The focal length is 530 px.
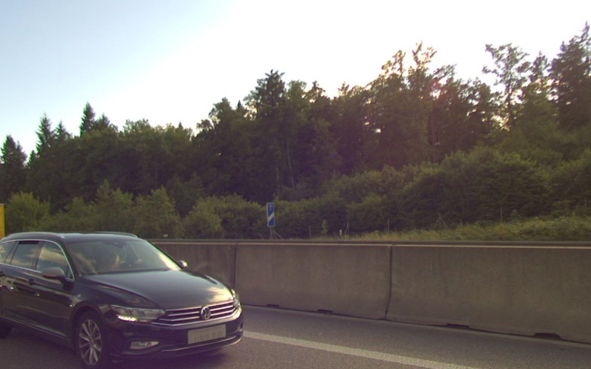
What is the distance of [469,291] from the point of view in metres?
7.69

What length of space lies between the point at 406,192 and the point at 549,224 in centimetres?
1446

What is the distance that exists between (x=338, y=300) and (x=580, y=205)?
2661cm

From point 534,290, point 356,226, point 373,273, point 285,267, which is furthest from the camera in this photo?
point 356,226

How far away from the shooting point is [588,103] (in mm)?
56448

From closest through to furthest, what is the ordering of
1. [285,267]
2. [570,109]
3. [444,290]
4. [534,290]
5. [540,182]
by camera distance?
[534,290]
[444,290]
[285,267]
[540,182]
[570,109]

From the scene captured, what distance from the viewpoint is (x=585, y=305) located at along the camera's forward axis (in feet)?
22.5

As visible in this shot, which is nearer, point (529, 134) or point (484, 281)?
point (484, 281)

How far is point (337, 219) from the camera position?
44.9 m

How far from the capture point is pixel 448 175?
39419 millimetres

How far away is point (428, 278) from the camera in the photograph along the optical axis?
807 cm

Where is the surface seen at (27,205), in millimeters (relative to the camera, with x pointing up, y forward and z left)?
(-2556, 63933, 33452)

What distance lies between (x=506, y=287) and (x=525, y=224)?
79.3 ft

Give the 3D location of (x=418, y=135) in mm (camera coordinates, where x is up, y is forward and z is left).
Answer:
(6742, 77467, -17569)

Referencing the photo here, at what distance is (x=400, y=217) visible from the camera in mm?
41800

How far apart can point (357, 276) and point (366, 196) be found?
3769cm

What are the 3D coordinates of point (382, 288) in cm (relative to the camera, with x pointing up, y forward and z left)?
(-164, 854, -140)

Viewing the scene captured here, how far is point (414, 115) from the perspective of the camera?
78.2 meters

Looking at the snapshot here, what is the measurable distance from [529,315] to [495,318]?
1.45 ft

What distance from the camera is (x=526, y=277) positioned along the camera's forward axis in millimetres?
7264

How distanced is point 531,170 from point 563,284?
99.9 ft

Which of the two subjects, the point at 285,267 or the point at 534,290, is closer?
the point at 534,290

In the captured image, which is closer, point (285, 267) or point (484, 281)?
point (484, 281)
